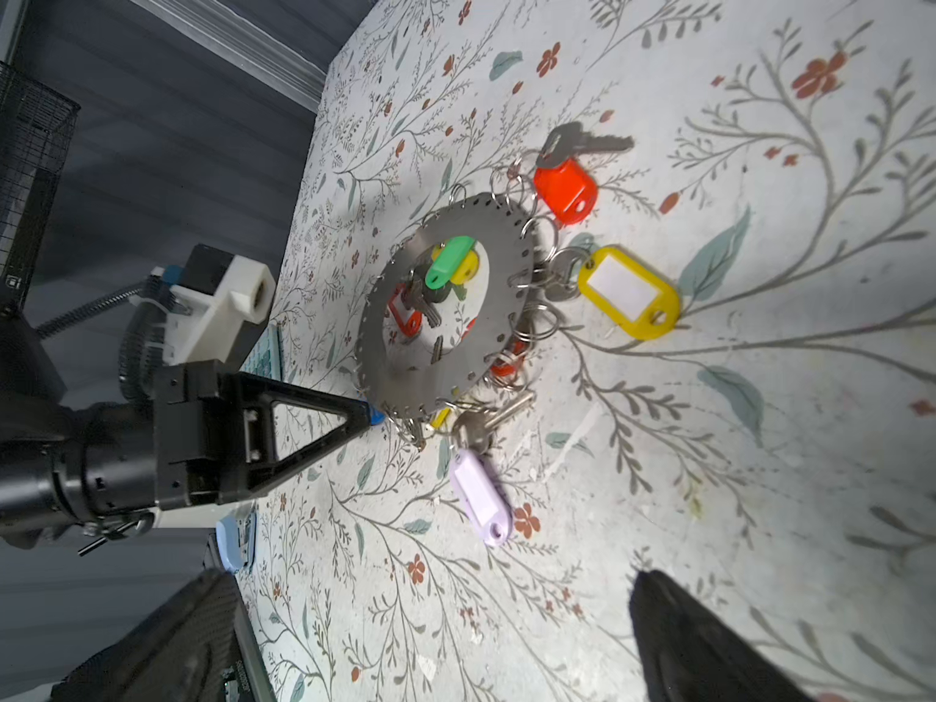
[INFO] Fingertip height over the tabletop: 3.6 inches
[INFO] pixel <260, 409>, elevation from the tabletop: 3.6 inches
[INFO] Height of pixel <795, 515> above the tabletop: 0.0 inches
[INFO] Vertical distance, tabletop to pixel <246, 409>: 3.9 inches
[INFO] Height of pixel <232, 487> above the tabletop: 3.9 inches
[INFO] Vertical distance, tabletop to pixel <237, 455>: 4.0 inches
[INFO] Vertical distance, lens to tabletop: 6.1 inches
